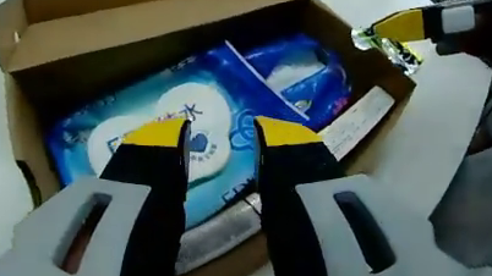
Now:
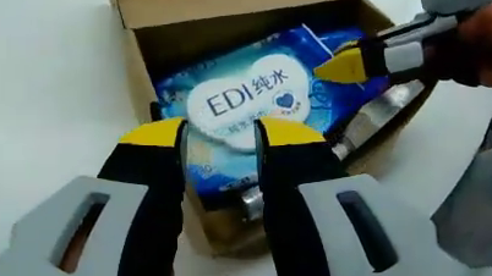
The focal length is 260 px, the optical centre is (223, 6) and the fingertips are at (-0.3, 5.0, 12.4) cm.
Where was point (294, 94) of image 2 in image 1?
[208, 135]
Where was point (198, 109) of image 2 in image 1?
[99, 153]
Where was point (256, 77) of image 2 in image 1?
[163, 114]
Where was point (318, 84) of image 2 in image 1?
[247, 117]
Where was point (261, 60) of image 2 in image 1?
[172, 91]
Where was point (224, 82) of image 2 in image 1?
[128, 120]
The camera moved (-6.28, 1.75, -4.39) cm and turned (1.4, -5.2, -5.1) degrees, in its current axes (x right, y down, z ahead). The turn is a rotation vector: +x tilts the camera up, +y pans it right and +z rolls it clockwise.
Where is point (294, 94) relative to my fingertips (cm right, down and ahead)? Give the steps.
Match in image 1: (208, 135)
Lens distortion: too large to triangulate
Estimated depth ≈ 20.6 cm
Right of the camera ≈ 6.0 cm
Down from the camera ≈ 7.6 cm
From the fingertips = (right, down, depth) - fingertips = (6.0, 7.6, 20.6) - (-0.3, 5.0, 12.4) = (6.3, 2.6, 8.2) cm
Between the fingers? no
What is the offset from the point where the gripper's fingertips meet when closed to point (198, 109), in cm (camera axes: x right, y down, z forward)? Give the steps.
Match in image 1: (99, 153)
Lens distortion: too large to triangulate
Estimated depth ≈ 19.1 cm
Right of the camera ≈ -1.9 cm
Down from the camera ≈ 8.1 cm
From the fingertips = (right, down, depth) - fingertips = (-1.9, 8.1, 19.1) - (-0.3, 5.0, 12.4) = (-1.6, 3.1, 6.7) cm
Between the fingers? no
